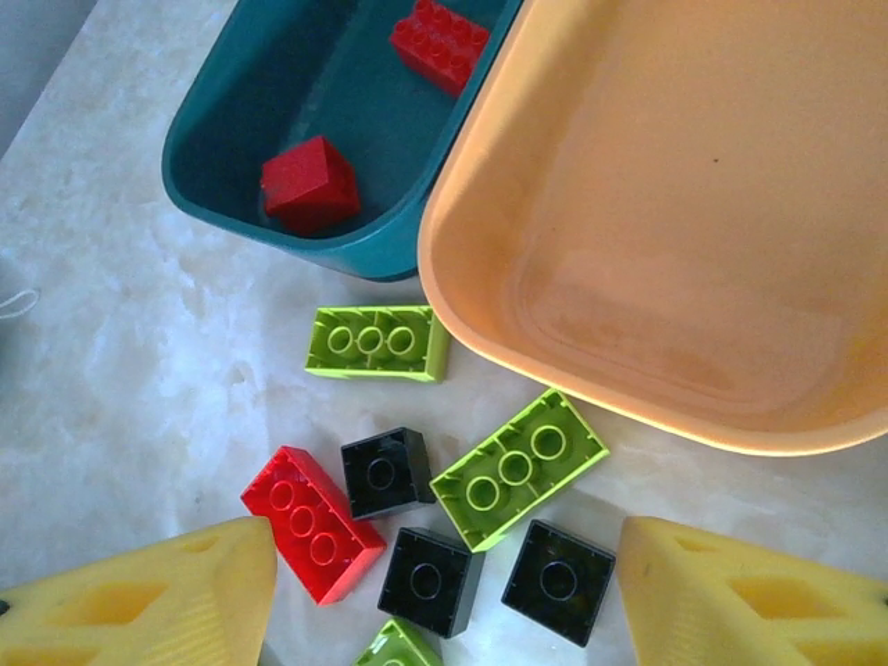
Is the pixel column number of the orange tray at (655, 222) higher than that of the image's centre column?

yes

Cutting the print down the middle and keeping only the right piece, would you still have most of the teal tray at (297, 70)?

no

